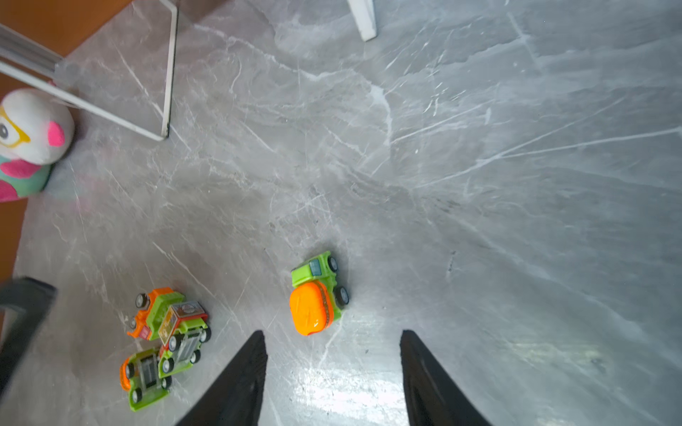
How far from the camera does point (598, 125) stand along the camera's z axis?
13.8cm

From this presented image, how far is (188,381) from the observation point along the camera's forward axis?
23.5 centimetres

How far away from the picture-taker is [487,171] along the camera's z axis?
0.516ft

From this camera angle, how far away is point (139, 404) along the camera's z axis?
222 mm

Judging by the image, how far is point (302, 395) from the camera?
0.606 ft

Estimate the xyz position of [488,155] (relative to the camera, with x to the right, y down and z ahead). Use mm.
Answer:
(103, -33, 159)

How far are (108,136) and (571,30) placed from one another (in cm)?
56.7

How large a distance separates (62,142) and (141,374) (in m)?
0.395

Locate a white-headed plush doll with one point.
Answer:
(32,129)

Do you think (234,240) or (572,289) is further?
(234,240)

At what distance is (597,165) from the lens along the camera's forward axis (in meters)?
0.135

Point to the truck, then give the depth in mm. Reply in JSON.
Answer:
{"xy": [317, 294], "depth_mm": 157}

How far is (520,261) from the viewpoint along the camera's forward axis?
5.61 inches

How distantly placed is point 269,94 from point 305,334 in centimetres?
21.7

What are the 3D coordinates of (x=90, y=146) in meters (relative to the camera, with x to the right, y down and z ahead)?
(-0.416, -0.098, 0.408)

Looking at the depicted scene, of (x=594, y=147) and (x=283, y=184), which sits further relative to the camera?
(x=283, y=184)

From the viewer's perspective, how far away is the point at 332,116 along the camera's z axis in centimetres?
21.5

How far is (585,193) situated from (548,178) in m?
0.018

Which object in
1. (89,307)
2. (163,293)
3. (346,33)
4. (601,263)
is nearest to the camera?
(601,263)
